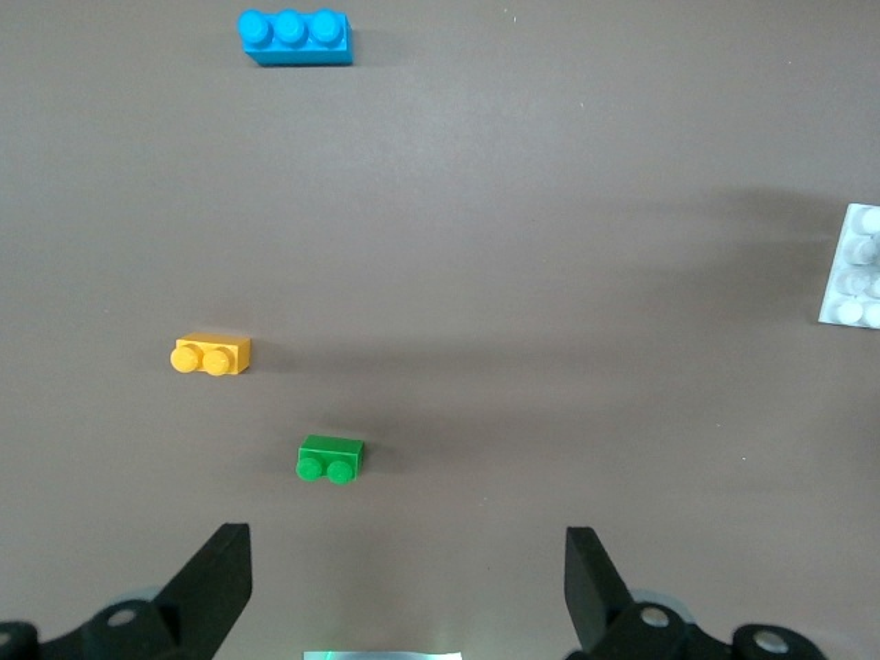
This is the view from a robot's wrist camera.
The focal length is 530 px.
As seen in the picture, which way should the gripper move horizontally to close the gap between itself and the green two-stud brick seen at (334, 459)?
left

So, is the yellow block seen at (200, 351) currently left of my fingers?
Yes

Which way does the yellow block seen at (200, 351) have to go in the picture to reach the green two-stud brick seen at (334, 459)? Up or down?
down

Would a 200mm advance along the gripper axis move the fingertips beyond the level of the green two-stud brick seen at (334, 459)?
No

